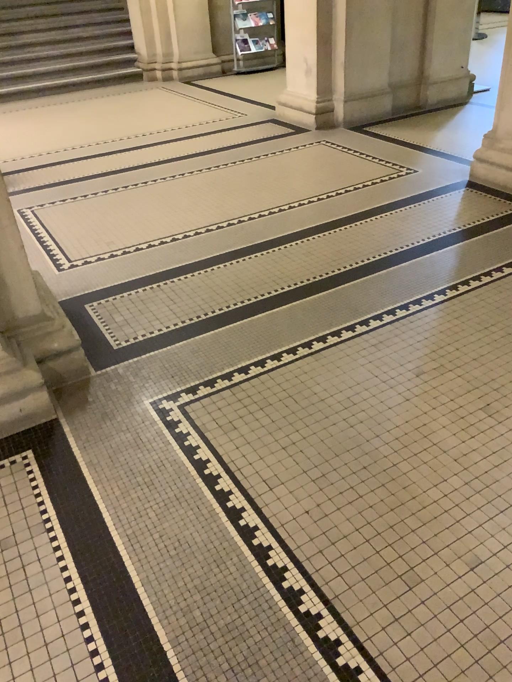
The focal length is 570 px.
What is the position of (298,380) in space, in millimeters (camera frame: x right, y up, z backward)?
(174, -189, -2273)

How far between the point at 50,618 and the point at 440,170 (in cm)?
395

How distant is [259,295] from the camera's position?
9.45ft

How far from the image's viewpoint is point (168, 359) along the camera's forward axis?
8.03 ft

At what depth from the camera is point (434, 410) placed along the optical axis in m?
2.08

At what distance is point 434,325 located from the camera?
2.56 meters

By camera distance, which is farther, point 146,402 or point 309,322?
point 309,322

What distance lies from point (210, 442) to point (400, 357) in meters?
0.89

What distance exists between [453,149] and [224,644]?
453 centimetres

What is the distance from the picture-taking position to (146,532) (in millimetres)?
1694

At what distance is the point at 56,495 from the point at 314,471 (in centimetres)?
84

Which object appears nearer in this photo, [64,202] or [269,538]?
[269,538]

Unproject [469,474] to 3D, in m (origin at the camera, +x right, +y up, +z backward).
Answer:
(0.68, -0.45, -1.81)

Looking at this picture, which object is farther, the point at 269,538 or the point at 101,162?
the point at 101,162

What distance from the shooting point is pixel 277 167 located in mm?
4605

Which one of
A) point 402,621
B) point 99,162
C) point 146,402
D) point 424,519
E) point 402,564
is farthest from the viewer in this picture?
point 99,162

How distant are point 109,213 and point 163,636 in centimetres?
310

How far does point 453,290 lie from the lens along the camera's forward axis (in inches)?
111

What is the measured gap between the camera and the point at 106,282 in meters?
3.09

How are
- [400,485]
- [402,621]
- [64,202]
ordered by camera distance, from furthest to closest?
[64,202], [400,485], [402,621]

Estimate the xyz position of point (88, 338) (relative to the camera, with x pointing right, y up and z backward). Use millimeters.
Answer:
(-766, -22, -2623)

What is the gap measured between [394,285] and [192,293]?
3.40ft

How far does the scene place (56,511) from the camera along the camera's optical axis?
178 cm
